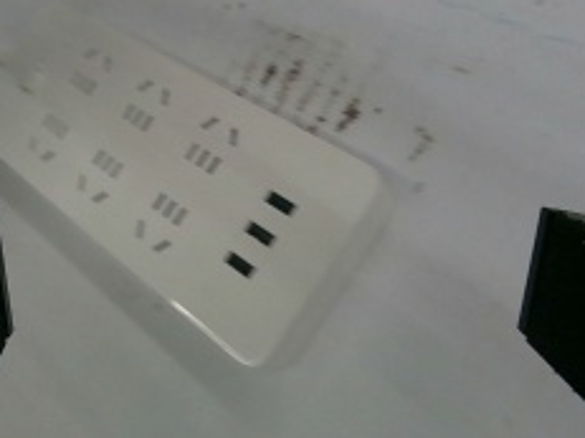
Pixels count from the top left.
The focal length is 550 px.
Checking the surface at column 581, row 388 against the surface at column 510, row 183, the farther from the camera turns out to be the surface at column 510, row 183.
The surface at column 550, row 375 has a depth from the camera of twenty centimetres.
The distance of the surface at column 310, row 322 from the surface at column 363, row 398 is about three centimetres.
